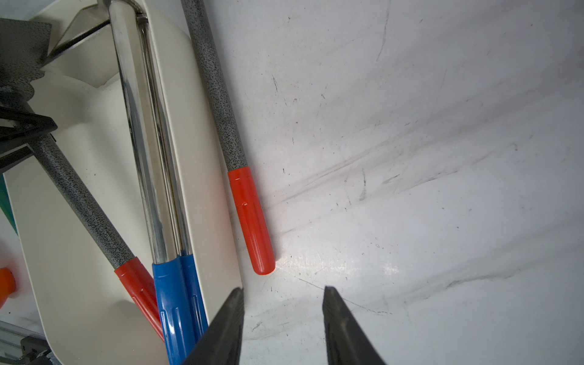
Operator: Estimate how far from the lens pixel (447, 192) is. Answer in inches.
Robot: Its depth is about 7.3in.
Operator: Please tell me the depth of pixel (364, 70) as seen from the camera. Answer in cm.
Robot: Somewhere near 19.2cm.
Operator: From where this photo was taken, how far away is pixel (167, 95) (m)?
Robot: That's 0.166m.
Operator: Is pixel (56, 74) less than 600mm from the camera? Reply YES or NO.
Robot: YES
